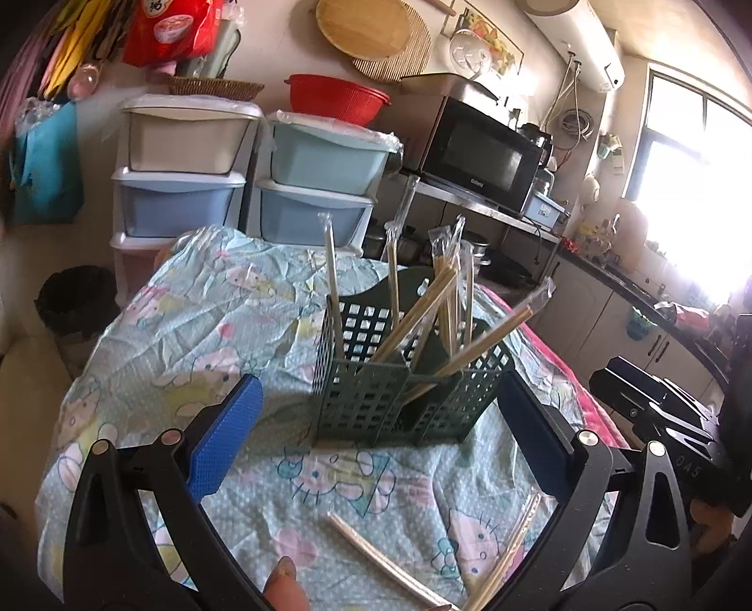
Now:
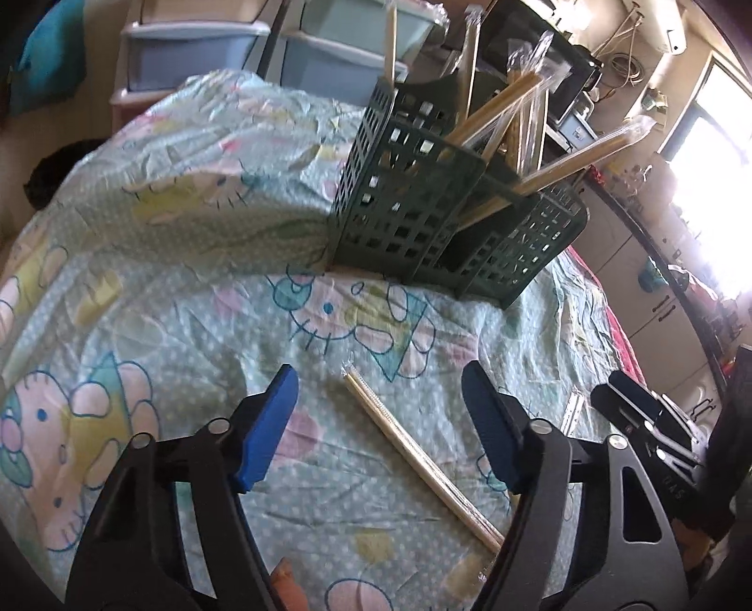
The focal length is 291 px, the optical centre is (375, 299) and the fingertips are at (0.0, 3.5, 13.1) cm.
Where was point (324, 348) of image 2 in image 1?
[315, 501]
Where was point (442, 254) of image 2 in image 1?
[396, 421]
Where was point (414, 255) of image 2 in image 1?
[374, 428]
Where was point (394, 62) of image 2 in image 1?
[336, 275]
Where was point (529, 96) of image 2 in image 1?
[452, 284]
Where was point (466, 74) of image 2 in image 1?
[393, 283]
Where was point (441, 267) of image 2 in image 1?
[397, 429]
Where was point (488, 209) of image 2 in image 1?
[423, 389]
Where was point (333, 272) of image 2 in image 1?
[316, 448]
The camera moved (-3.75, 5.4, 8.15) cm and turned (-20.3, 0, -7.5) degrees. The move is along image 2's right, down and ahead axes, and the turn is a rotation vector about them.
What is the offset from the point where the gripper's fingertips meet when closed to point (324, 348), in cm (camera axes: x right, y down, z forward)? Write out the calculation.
Match in image 1: (315, 501)
Lens distortion: too large to triangulate
Estimated depth ≈ 15.2 cm
Right of the camera = (x - centre x) · depth / focal length = (324 - 375) · 15.2 / 291 = -2.7 cm
Down from the camera = (y - centre y) · depth / focal length = (348 - 299) · 15.2 / 291 = 2.6 cm
From the fingertips = (right, down, depth) - fingertips = (-2.7, 2.6, 15.2) - (0.0, 3.5, 13.1) = (-2.7, -0.9, 2.1) cm
Between the fingers? no
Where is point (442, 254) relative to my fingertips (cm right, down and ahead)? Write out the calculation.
Match in image 1: (396, 421)
Lens distortion: too large to triangulate
Estimated depth ≈ 20.3 cm
Right of the camera ≈ 4.8 cm
Down from the camera ≈ -3.3 cm
From the fingertips = (right, down, depth) - fingertips = (4.8, -3.3, 20.3) - (0.0, 3.5, 13.1) = (4.8, -6.8, 7.2) cm
Between the fingers? no
